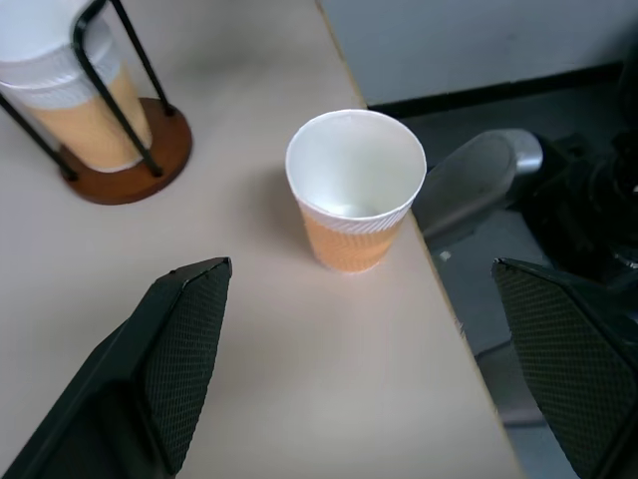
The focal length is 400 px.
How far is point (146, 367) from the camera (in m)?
0.060
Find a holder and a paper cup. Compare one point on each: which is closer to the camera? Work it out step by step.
Holder: pixel (162, 162), depth ≈ 29.4 cm
Paper cup: pixel (355, 164), depth ≈ 24.5 cm
Compare the depths: 24.5 < 29.4
Closer: paper cup
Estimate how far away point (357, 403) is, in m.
0.225
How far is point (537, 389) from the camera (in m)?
0.085
